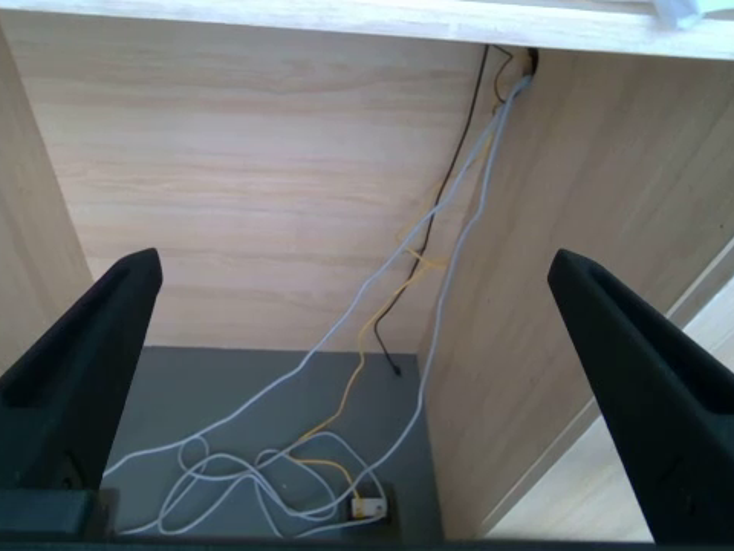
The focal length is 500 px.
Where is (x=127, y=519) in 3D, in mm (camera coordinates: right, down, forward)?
(-449, 459, 935)

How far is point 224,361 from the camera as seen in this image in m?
1.16

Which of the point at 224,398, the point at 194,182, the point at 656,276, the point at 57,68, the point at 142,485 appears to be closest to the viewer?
the point at 656,276

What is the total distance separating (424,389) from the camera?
3.842 feet

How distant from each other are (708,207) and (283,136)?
580mm

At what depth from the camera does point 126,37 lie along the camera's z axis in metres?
0.70

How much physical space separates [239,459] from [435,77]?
78.8 centimetres

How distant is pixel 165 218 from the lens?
36.17 inches

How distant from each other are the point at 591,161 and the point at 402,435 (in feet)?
2.35

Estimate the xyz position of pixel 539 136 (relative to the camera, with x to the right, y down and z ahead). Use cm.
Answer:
(22.4, -17.9, 71.4)

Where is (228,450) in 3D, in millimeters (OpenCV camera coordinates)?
(-282, 360, 1033)

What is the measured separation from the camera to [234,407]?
3.590 ft

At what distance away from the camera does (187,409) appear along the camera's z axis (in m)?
1.07

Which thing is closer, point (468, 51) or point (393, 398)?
point (468, 51)

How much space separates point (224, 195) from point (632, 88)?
2.032ft

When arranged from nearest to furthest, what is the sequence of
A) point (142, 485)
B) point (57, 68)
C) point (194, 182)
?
1. point (57, 68)
2. point (194, 182)
3. point (142, 485)

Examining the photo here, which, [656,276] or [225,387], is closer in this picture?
[656,276]

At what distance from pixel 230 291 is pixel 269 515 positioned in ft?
1.45

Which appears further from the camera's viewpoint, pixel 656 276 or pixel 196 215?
pixel 196 215

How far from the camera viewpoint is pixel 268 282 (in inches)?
41.38

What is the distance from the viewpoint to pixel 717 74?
444 millimetres

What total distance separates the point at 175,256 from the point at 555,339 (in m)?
0.69

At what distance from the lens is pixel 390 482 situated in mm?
1052
